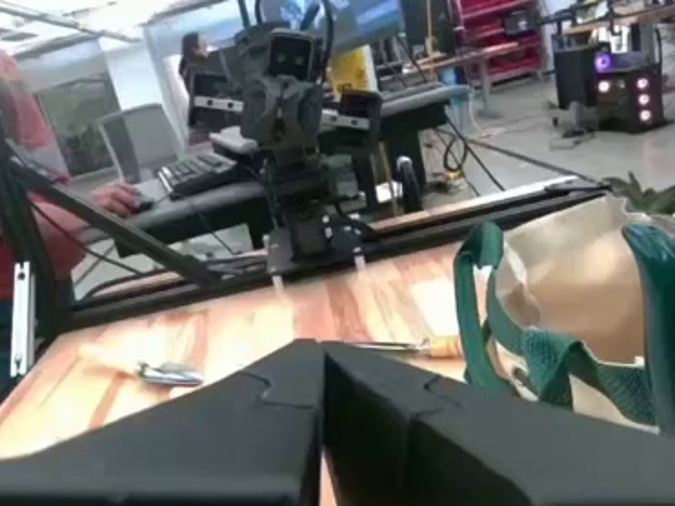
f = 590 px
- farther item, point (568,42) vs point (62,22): Point (568,42).
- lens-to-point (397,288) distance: 678 mm.
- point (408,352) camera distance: 532 mm.
